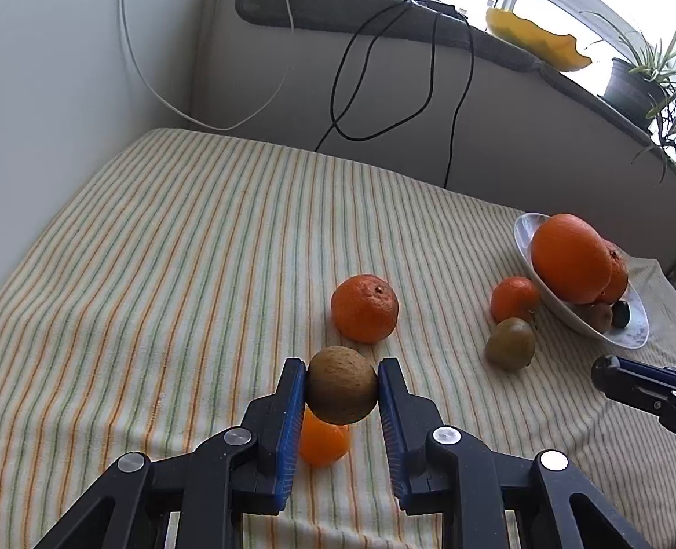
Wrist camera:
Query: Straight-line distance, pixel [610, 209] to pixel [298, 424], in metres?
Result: 0.748 metres
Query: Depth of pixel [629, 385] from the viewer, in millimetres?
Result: 146 millimetres
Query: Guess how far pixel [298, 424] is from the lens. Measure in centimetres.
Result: 9.7 centimetres
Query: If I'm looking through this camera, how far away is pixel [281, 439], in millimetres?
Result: 78 millimetres
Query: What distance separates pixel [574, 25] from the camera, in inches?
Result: 34.5 inches
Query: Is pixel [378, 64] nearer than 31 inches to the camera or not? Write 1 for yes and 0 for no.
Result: 1
